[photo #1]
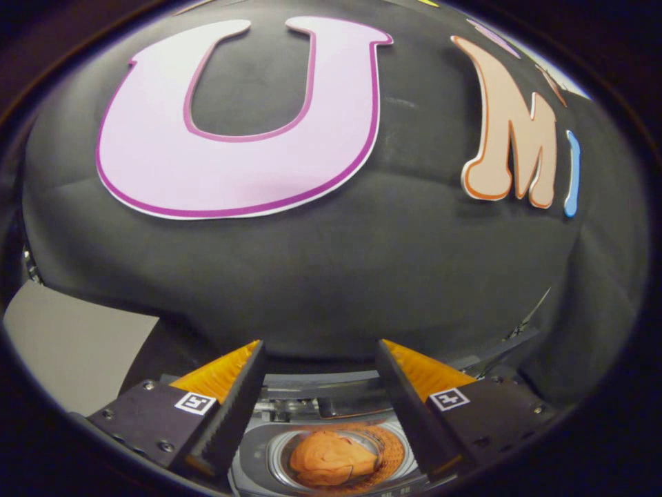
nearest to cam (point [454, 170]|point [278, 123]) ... point [278, 123]
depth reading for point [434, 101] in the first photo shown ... 5.9 in
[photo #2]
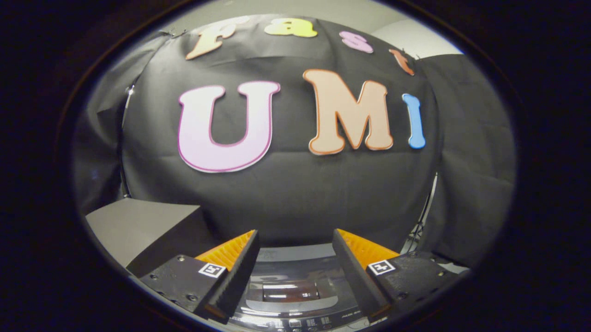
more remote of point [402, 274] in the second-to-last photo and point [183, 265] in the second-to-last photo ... point [402, 274] in the second-to-last photo
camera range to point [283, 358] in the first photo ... 9.6 in
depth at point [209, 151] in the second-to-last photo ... 5.2 in
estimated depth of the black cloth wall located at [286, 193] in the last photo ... 14.6 in
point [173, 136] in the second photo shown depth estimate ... 10.9 in
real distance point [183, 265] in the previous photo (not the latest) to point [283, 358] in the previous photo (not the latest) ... 7.0 in
